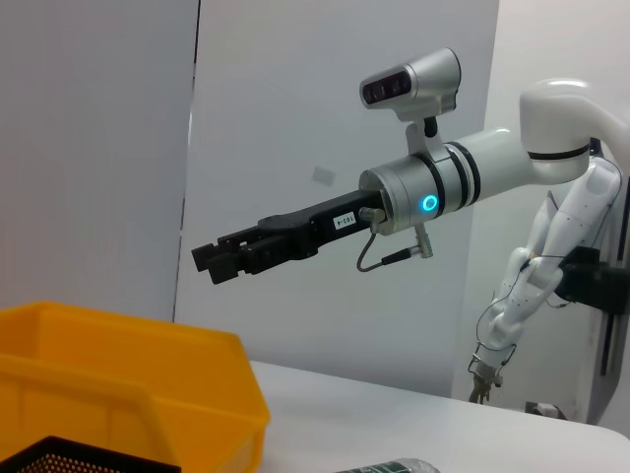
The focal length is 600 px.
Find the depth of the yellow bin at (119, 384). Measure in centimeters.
Its depth is about 35.0 centimeters.
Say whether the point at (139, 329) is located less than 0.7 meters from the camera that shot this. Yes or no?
Yes
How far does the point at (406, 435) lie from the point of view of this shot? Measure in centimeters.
The depth is 62.7 centimeters.
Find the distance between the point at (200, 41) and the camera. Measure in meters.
Close to 0.843 meters.
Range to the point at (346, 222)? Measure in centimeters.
It's 50.7 centimeters away.
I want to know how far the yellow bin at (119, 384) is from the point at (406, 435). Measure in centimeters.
My estimate is 36.7 centimeters.
